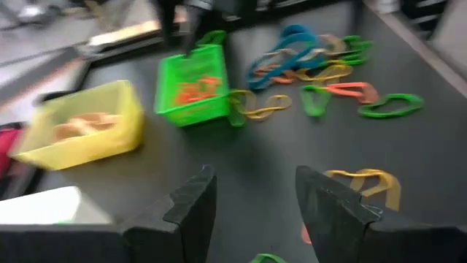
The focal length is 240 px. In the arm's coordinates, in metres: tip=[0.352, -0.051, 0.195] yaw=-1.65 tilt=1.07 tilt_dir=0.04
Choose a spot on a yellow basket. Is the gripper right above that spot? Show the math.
Yellow basket: at (111, 98)
Going straight down, the gripper lands: below the image
Error right in the image ≈ -0.291 m
Error up in the image ≈ 0.293 m
Image right, in the arm's axes = (cos(yaw), sin(yaw)) = (cos(-1.65), sin(-1.65)) = (-0.079, -0.997)
Image up, in the arm's axes = (-sin(yaw), cos(yaw)) = (0.997, -0.079)
Move = error right × image right + error up × image up = -0.291 × (-0.079, -0.997) + 0.293 × (0.997, -0.079) = (0.315, 0.267) m
New position = tip + move = (0.352, -0.051) + (0.315, 0.267) = (0.667, 0.216) m
Length of the move = √(0.315² + 0.267²) = 0.413 m
Lined up (within 0.02 m)? 0.413 ≥ 0.02, so no
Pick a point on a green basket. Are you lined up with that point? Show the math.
Green basket: at (180, 69)
Going straight down, the gripper lands: below the image
Error right in the image ≈ -0.157 m
Error up in the image ≈ 0.351 m
Image right, in the arm's axes = (cos(yaw), sin(yaw)) = (cos(-1.65), sin(-1.65)) = (-0.079, -0.997)
Image up, in the arm's axes = (-sin(yaw), cos(yaw)) = (0.997, -0.079)
Move = error right × image right + error up × image up = -0.157 × (-0.079, -0.997) + 0.351 × (0.997, -0.079) = (0.362, 0.129) m
New position = tip + move = (0.352, -0.051) + (0.362, 0.129) = (0.714, 0.078) m
Length of the move = √(0.362² + 0.129²) = 0.384 m
Lined up (within 0.02 m)? 0.384 ≥ 0.02, so no
